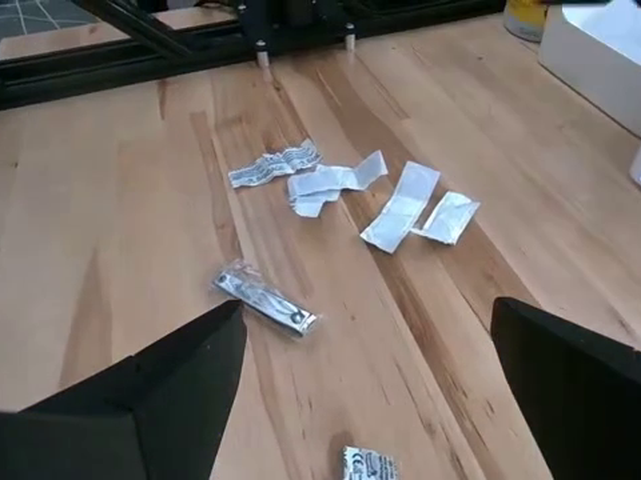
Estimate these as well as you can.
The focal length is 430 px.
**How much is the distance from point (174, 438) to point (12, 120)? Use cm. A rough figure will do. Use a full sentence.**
The real-world distance between point (174, 438) and point (12, 120) is approximately 52 centimeters.

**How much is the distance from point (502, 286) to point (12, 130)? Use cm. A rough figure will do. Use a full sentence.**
The real-world distance between point (502, 286) and point (12, 130) is approximately 49 centimeters.

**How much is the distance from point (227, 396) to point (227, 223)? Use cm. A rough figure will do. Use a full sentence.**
The real-world distance between point (227, 396) and point (227, 223) is approximately 26 centimeters.

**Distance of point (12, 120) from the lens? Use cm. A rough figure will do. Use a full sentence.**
The camera sees point (12, 120) at a depth of 46 centimeters.

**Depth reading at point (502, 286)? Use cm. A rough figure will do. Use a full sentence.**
Point (502, 286) sits 29 centimeters from the camera.

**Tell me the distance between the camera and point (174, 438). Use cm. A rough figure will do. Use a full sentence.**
Point (174, 438) appears at a camera distance of 7 centimeters.

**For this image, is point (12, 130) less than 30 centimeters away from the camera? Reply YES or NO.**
NO

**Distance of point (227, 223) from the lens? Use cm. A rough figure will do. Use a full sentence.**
The camera depth at point (227, 223) is 34 centimeters.

